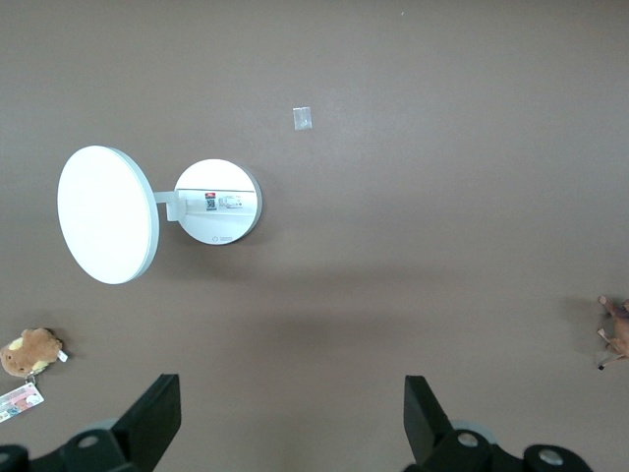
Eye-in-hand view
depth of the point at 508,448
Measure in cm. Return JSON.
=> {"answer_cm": 58.8}
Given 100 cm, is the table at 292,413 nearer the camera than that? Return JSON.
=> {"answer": true}
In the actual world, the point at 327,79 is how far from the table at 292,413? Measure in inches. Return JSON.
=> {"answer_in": 19.7}
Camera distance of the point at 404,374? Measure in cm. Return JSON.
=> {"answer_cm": 57.8}
